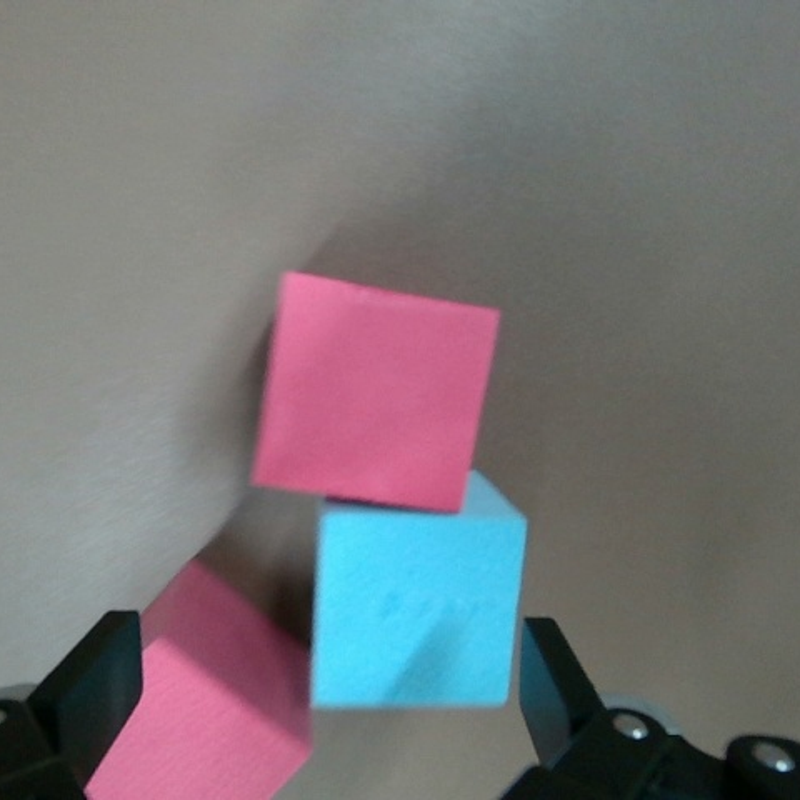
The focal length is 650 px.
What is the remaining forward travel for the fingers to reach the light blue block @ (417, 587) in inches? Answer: About 0.8 in, forward only.
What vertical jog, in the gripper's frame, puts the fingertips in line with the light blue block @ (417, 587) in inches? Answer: Just 0.4 in up.
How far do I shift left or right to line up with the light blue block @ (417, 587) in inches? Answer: 0.9 in right, roughly.
